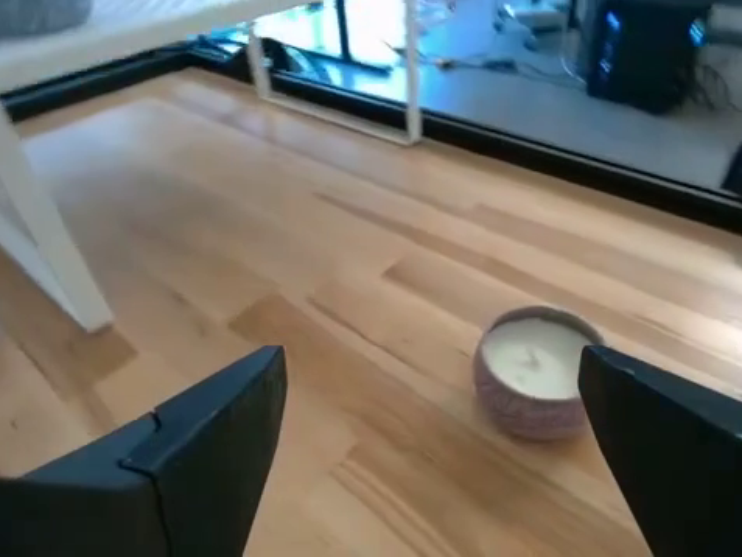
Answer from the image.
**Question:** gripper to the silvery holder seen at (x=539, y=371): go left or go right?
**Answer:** right

